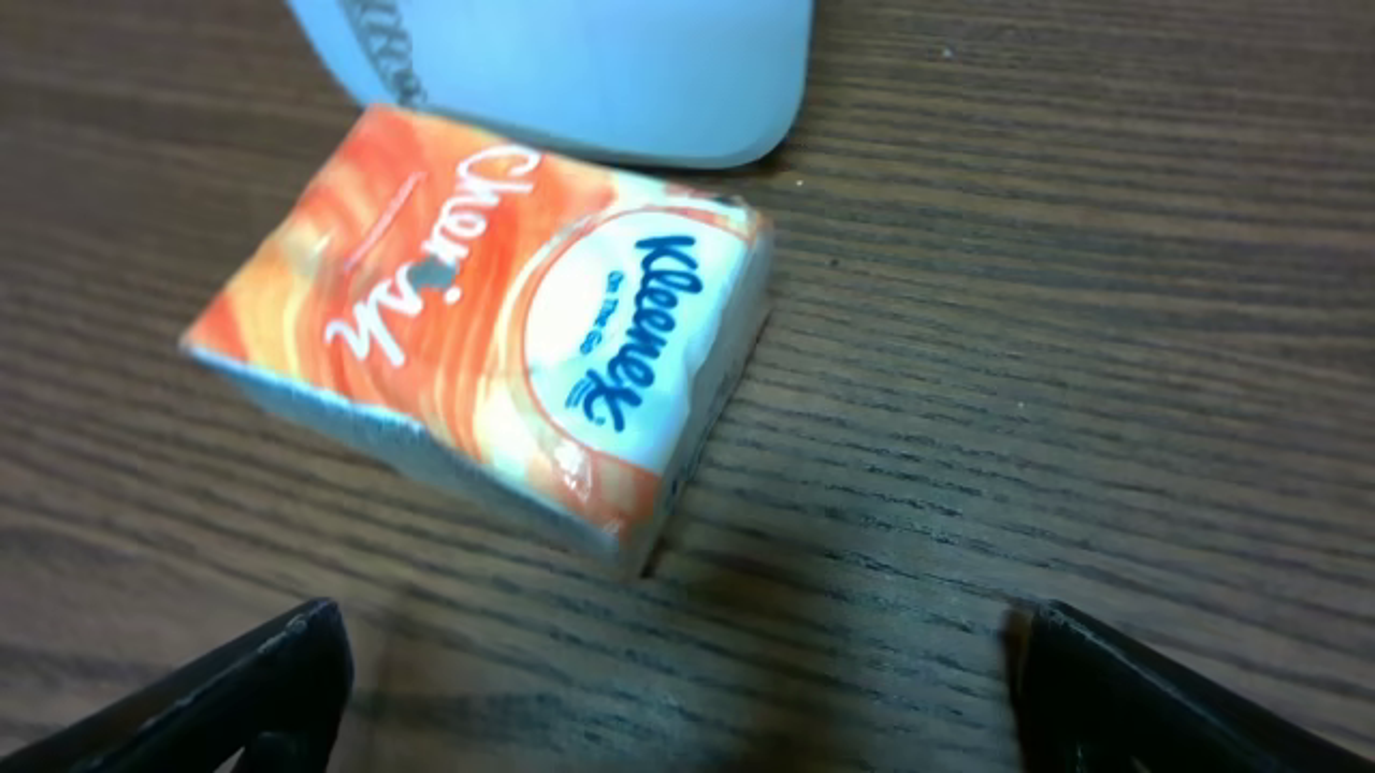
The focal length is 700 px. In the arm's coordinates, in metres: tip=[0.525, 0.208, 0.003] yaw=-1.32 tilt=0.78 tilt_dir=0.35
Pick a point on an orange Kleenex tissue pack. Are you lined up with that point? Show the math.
Orange Kleenex tissue pack: at (495, 308)
Going straight down, the gripper lands at: (687, 638)
Gap right in the picture ~ -0.024 m
Gap up in the picture ~ 0.042 m
Picture right, in the arm's axes = (cos(yaw), sin(yaw)) = (cos(-1.32), sin(-1.32)) = (0.248, -0.969)
Picture up, in the arm's axes = (-sin(yaw), cos(yaw)) = (0.969, 0.248)
Move = gap right * picture right + gap up * picture up = -0.024 * (0.248, -0.969) + 0.042 * (0.969, 0.248) = (0.035, 0.034) m
Target = tip + move = (0.525, 0.208) + (0.035, 0.034) = (0.560, 0.242) m
Distance to move = sqrt(0.035**2 + 0.034**2) = 0.049 m
Lined up (within 0.02 m)? 0.049 >= 0.02, so no
